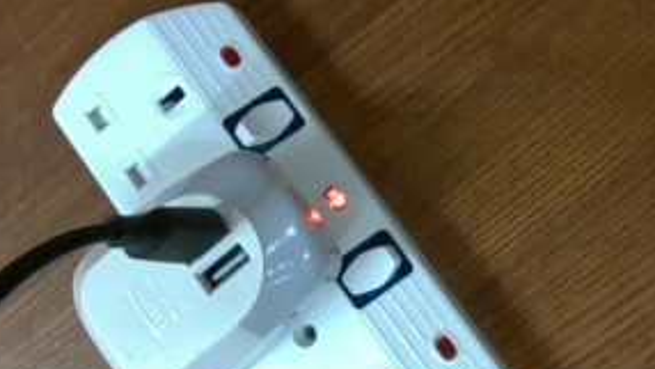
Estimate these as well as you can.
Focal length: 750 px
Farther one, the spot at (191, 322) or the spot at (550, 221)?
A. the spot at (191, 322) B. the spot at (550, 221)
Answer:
B
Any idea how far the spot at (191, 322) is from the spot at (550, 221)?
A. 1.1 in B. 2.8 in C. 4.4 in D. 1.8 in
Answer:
C
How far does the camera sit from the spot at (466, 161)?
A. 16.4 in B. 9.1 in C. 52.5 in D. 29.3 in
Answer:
B
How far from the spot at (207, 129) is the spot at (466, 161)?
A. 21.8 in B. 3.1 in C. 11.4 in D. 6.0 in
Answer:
B
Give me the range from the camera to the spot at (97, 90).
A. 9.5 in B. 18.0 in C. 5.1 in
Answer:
A
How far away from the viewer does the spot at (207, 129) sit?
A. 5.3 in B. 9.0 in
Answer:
B
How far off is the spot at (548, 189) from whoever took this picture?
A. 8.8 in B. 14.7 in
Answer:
A
